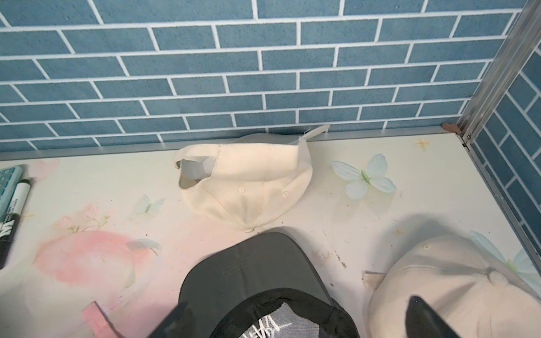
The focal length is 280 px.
Which lies at the greater depth: point (534, 334) or point (120, 179)?
[a] point (534, 334) [b] point (120, 179)
b
Which is closer: point (270, 149), point (290, 101)?
[a] point (270, 149) [b] point (290, 101)
a
What depth does the camera see point (294, 156) at?
[a] 36.9 centimetres [b] 22.9 centimetres [c] 14.2 centimetres
a
Depth estimate for point (158, 31), please.
[a] 107.9 centimetres [b] 67.0 centimetres [c] 41.6 centimetres [d] 173.9 centimetres
c
If I drew a straight line from point (290, 101) to point (244, 8), how long would it be?
[a] 8.2 centimetres [b] 17.7 centimetres
b
how far is point (534, 334) from point (120, 179) in real life
[a] 101.3 centimetres [b] 21.5 centimetres [c] 60.4 centimetres [d] 36.0 centimetres
c
